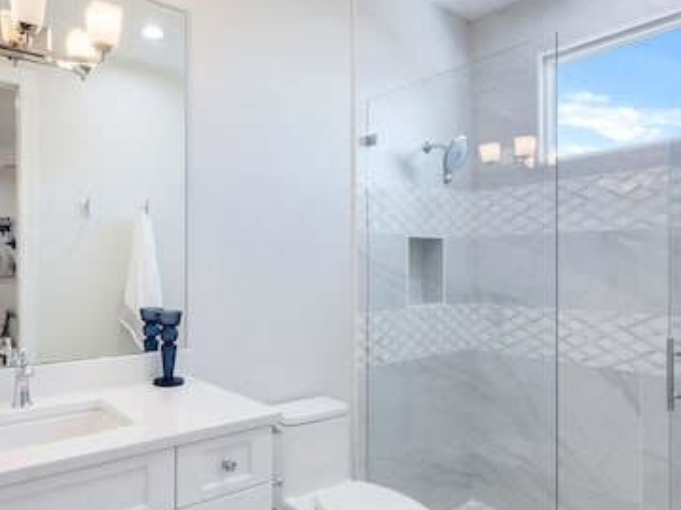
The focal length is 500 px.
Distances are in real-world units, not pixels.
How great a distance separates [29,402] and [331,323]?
1.29m

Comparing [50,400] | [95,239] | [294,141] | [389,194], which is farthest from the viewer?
[389,194]

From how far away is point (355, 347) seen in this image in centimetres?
234

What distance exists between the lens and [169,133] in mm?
1722

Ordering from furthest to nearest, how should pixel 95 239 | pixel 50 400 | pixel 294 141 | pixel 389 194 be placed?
pixel 389 194, pixel 294 141, pixel 95 239, pixel 50 400

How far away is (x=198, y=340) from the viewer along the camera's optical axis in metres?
1.77

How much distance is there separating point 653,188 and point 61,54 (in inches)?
95.9

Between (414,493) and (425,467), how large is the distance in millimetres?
143

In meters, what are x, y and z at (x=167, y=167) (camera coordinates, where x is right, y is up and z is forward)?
(-0.62, 0.31, 1.71)

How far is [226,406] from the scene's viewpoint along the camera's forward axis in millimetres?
1359

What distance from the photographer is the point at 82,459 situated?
0.93 m

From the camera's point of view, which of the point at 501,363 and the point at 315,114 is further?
the point at 501,363

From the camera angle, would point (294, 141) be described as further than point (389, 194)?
No

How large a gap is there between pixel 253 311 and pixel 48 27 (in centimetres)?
121

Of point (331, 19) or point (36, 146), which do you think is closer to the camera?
point (36, 146)

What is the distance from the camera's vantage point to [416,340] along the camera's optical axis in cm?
260

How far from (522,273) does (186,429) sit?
78.6 inches

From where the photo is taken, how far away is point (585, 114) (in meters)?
2.69

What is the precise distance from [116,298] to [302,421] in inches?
32.8

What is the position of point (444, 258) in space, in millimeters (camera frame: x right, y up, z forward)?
(496, -28, 2697)

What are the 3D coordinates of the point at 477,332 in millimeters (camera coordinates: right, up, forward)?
(669, -411, 2750)

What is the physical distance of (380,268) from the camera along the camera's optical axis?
245 centimetres

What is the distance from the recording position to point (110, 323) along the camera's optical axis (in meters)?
1.56
